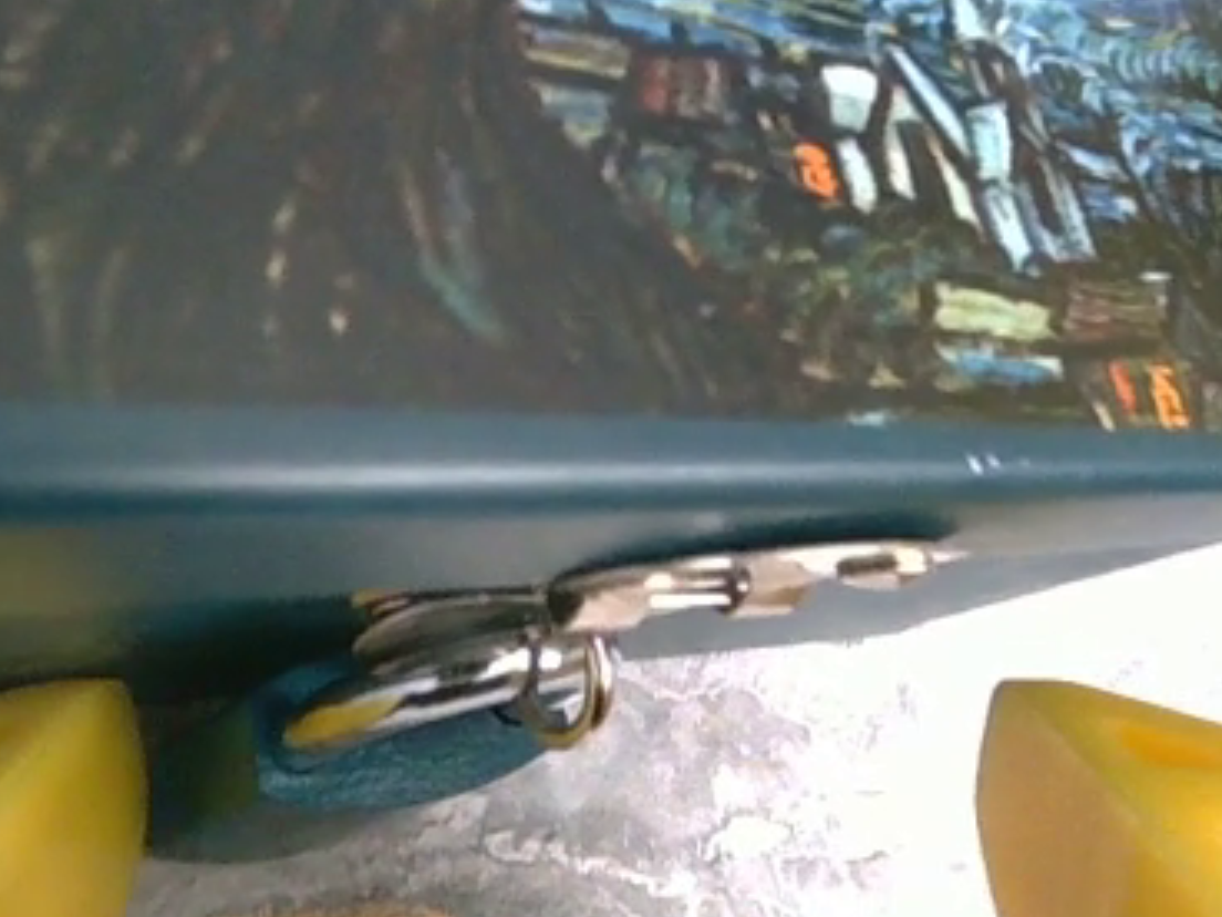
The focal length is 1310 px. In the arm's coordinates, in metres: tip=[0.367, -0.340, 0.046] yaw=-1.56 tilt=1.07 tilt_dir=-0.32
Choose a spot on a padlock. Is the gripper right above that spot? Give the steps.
Padlock: pixel (430, 702)
Where the gripper would land: (400, 804)
Gap right in the picture ≈ -0.014 m, ignoring height (the point only appears right of the landing spot because of the viewpoint)
Gap up in the picture ≈ 0.000 m
Picture right, in the arm's axes = (cos(yaw), sin(yaw)) = (cos(-1.56), sin(-1.56)) = (0.011, -1.000)
Picture up, in the arm's axes = (-sin(yaw), cos(yaw)) = (1.000, 0.011)
Move = gap right × picture right + gap up × picture up = -0.014 × (0.011, -1.000) + 0.000 × (1.000, 0.011) = (0.000, 0.014) m
Goal = tip + move = (0.367, -0.340) + (0.000, 0.014) = (0.367, -0.326) m
Distance to move = √(0.000² + 0.014²) = 0.014 m
Lined up (within 0.02 m)? 0.014 < 0.02, so yes
